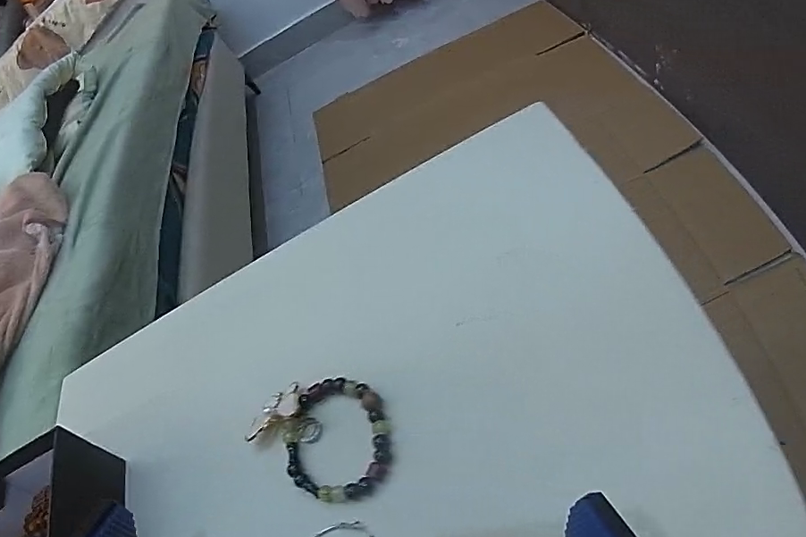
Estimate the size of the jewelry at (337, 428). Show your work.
Actual size ≈ 6.1 cm
Opposite edges: (291, 479), (373, 390)
Size in the image = √((373 − 291)² + (479 − 390)²) = 121 px
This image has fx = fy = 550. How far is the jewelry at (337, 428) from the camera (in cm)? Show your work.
Distance from the camera = focal length × actual size / size in the image = 550 × 6.1 / 121 = 27.7 cm
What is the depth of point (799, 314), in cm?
54.1
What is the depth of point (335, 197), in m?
1.13
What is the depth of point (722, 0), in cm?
46.8
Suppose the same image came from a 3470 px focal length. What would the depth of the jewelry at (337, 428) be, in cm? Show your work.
Distance from the camera = focal length × actual size / size in the image = 3470 × 6.1 / 121 = 174.9 cm
